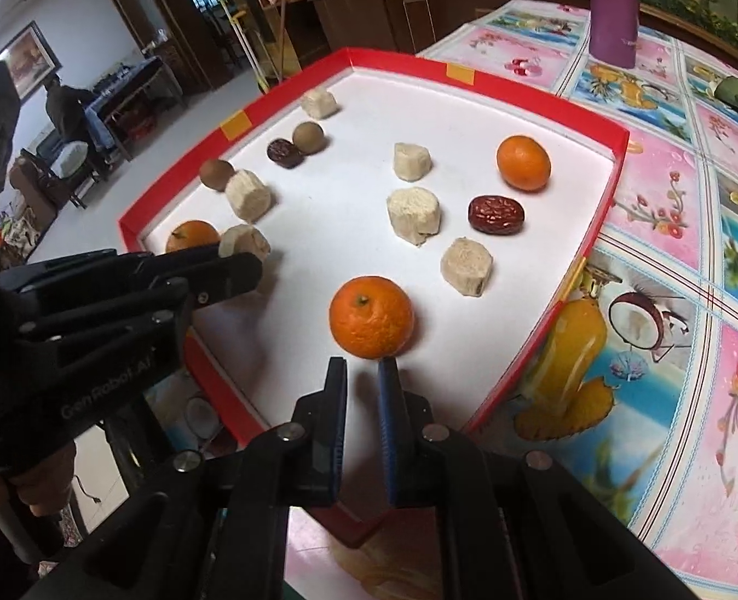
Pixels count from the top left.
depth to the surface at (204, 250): 14.6 cm
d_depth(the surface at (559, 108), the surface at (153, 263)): 4.6 cm
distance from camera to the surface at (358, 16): 107.0 cm
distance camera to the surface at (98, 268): 11.2 cm
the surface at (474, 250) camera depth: 14.1 cm
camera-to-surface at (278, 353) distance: 15.2 cm
